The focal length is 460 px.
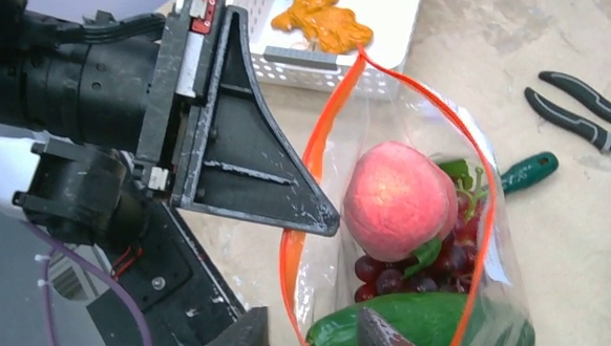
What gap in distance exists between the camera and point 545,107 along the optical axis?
1.577 feet

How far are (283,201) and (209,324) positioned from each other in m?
0.28

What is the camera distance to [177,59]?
0.21 m

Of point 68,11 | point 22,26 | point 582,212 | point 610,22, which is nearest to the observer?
point 22,26

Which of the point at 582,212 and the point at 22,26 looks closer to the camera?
the point at 22,26

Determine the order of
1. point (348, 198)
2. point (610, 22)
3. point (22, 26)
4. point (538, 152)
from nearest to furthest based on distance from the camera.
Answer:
point (22, 26)
point (348, 198)
point (538, 152)
point (610, 22)

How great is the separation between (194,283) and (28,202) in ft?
0.59

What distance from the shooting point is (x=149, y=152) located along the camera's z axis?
0.20m

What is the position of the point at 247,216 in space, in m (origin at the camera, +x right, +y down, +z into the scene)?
(-0.029, 0.022, 0.229)

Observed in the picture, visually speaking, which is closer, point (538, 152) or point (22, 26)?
point (22, 26)

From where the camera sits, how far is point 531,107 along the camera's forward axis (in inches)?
19.50

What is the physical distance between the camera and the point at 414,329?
0.21 metres

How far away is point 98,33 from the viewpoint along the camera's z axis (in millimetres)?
213

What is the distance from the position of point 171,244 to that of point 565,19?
52.2 cm

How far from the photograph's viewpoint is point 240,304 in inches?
18.48

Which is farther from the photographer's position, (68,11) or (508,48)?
(68,11)

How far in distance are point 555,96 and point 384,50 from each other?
0.650 feet

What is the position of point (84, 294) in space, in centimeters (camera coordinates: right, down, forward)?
(-24.4, 13.4, 49.8)

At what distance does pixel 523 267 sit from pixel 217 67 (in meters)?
0.36

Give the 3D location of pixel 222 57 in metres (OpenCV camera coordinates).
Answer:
(-0.039, -0.054, 0.219)

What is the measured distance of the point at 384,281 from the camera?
283mm

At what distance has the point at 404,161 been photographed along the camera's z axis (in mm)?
270

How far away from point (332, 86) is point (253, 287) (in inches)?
9.54
